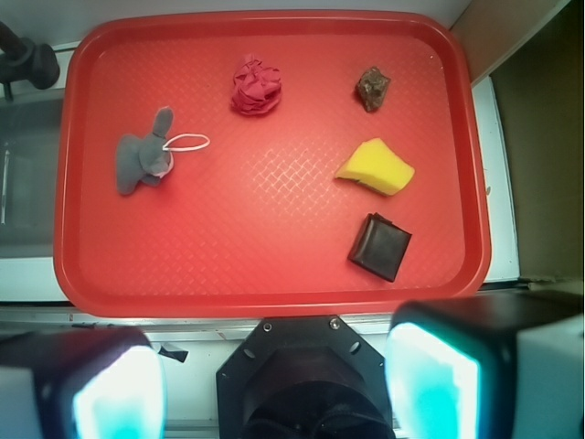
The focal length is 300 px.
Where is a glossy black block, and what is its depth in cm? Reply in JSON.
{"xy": [379, 246], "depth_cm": 27.1}
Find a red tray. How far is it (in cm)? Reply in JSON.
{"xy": [273, 264], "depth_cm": 28.8}
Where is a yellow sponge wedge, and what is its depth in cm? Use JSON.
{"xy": [376, 170], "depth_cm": 27.1}
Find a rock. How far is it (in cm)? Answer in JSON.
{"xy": [372, 88], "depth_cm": 29.2}
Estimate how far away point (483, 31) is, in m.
0.267
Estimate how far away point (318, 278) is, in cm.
28.8
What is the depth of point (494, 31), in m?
0.251
